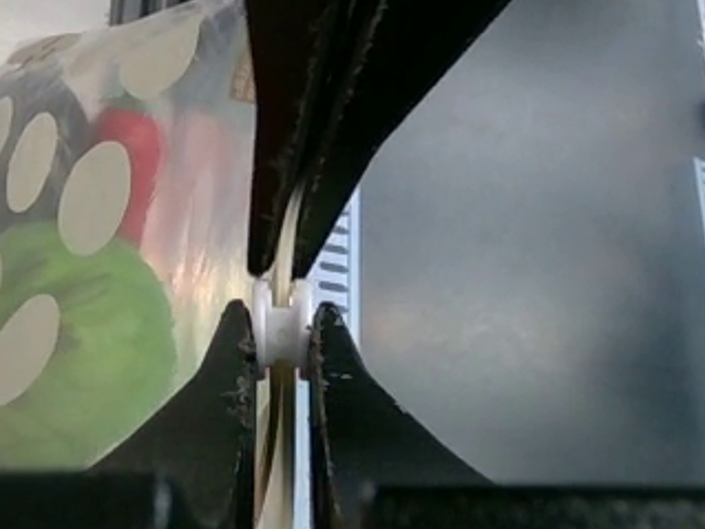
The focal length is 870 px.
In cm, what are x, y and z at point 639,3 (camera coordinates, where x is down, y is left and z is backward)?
(-22.4, -24.5, -74.2)

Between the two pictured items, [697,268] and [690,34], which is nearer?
[697,268]

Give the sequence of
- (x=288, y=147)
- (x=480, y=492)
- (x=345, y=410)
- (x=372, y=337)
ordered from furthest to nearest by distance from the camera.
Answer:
(x=372, y=337), (x=288, y=147), (x=345, y=410), (x=480, y=492)

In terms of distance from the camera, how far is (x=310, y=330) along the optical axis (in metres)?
0.132

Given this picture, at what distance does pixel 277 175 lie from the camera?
0.475 ft

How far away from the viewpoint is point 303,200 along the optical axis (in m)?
0.148

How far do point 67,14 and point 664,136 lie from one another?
1.601ft

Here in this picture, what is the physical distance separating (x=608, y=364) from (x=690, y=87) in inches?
11.48

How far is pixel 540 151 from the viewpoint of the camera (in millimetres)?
617

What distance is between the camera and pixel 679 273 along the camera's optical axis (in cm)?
67.7

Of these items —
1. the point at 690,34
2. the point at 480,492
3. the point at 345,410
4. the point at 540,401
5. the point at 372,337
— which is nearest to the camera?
the point at 480,492

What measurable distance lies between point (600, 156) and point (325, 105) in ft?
1.822

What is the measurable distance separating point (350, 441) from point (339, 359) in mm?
28

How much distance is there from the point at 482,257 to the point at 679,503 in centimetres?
52.8

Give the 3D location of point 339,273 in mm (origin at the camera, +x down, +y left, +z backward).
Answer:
(5, 8, -490)

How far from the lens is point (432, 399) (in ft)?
1.664

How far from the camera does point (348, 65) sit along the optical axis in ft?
0.420

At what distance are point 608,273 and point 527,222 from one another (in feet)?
0.269

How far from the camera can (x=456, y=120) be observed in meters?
0.575

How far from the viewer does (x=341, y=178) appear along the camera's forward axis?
142 millimetres

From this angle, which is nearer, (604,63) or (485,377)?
(485,377)

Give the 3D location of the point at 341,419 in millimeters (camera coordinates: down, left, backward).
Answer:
(17, 1, -95)

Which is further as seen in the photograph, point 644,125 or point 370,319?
point 644,125
